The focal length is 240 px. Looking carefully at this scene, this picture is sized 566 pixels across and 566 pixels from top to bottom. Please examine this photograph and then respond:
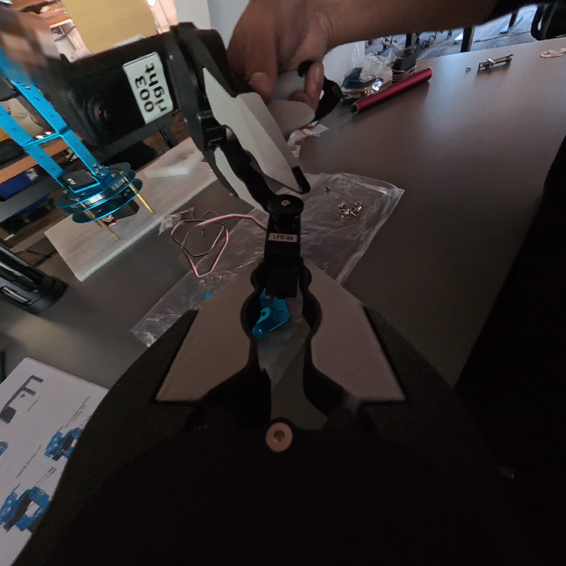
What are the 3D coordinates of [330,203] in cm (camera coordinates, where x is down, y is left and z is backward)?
(-10.1, -6.0, -30.0)

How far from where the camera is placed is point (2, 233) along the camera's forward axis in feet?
9.177

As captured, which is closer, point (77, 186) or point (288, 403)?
point (288, 403)

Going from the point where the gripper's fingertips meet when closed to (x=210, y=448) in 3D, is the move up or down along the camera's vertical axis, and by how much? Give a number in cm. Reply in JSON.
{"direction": "down", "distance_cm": 4.9}

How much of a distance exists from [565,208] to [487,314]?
0.374 feet

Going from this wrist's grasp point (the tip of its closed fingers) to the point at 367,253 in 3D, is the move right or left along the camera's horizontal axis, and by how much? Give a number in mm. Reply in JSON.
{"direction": "right", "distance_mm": 83}

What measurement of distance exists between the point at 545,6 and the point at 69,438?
2534 mm

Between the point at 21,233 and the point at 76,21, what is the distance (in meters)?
3.099

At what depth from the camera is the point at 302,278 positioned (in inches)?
5.03

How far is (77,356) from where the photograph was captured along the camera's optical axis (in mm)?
253

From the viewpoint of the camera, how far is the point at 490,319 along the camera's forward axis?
166mm

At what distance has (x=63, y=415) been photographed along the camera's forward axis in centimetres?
21.0

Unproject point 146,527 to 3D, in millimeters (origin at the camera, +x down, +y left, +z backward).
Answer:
(41, 23, -40)

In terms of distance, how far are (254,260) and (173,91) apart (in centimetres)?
16.4

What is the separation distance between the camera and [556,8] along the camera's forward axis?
1249 millimetres

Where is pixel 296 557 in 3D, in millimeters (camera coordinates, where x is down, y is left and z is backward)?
(43, -2, -37)

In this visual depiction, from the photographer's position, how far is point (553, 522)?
0.106 m

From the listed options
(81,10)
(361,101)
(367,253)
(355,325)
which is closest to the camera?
(355,325)

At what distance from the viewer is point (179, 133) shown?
3267mm

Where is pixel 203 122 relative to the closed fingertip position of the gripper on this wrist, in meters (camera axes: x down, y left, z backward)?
(-0.109, 0.061, -0.031)

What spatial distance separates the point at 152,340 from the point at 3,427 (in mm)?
148

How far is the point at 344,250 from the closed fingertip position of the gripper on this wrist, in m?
0.112

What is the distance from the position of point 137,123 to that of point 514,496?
1.095ft

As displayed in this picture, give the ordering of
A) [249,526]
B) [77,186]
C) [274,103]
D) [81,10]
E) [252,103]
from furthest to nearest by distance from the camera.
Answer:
[81,10] → [77,186] → [274,103] → [252,103] → [249,526]

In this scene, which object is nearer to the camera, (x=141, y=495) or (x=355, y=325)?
(x=141, y=495)

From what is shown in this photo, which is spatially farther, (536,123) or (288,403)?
(536,123)

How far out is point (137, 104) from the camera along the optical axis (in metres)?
0.182
